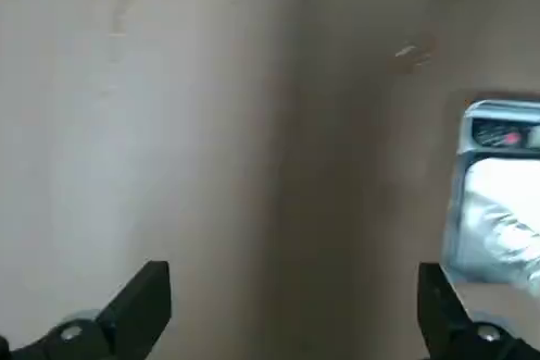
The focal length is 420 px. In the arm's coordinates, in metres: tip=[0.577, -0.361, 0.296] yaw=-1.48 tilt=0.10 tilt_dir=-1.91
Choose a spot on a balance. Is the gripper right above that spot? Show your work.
Balance: at (528, 150)
Going straight down, the gripper lands at: (290, 133)
Error right in the image ~ 0.254 m
Error up in the image ~ -0.021 m
Image right, in the arm's axes = (cos(yaw), sin(yaw)) = (cos(-1.48), sin(-1.48)) = (0.091, -0.996)
Image up, in the arm's axes = (-sin(yaw), cos(yaw)) = (0.996, 0.091)
Move = error right * image right + error up * image up = 0.254 * (0.091, -0.996) + (-0.021) * (0.996, 0.091) = (0.002, -0.255) m
Target = tip + move = (0.577, -0.361) + (0.002, -0.255) = (0.579, -0.616) m
Length of the move = sqrt(0.002**2 + (-0.255)**2) = 0.255 m
Lined up (within 0.02 m)? 0.255 >= 0.02, so no
